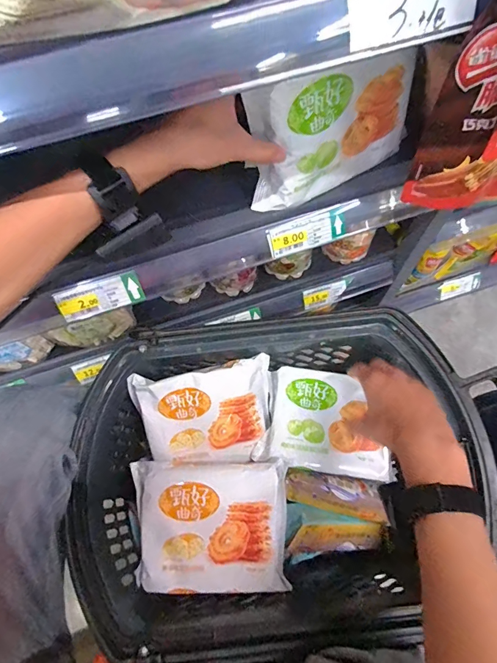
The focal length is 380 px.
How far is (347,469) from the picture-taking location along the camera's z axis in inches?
20.90

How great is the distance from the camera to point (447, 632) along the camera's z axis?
0.865 ft

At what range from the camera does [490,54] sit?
0.945ft

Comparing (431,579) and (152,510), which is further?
(152,510)

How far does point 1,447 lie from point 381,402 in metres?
0.380

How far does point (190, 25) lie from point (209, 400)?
0.413m

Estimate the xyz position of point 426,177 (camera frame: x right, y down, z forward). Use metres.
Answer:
(0.181, -0.156, 0.387)

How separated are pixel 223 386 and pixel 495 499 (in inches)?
13.73

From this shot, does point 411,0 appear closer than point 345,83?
Yes

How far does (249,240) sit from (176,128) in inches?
5.91

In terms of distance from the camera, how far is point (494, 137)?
309mm

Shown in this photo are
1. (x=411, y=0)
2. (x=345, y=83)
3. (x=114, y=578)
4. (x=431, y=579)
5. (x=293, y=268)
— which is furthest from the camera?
(x=293, y=268)

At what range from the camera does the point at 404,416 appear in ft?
1.243

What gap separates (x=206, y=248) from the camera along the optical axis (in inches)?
17.39

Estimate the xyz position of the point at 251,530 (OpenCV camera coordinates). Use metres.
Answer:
(0.003, 0.249, 0.479)

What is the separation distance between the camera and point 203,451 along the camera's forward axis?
55.0cm

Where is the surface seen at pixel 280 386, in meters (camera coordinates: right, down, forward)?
(0.048, 0.081, 0.567)

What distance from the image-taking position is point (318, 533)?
52.1 cm

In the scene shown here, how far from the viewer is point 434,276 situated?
816 mm

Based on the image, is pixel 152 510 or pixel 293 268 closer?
pixel 152 510

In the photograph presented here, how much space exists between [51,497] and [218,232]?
0.343 m

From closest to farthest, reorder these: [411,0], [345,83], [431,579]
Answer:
[411,0], [431,579], [345,83]

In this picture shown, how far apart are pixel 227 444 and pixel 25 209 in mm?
387
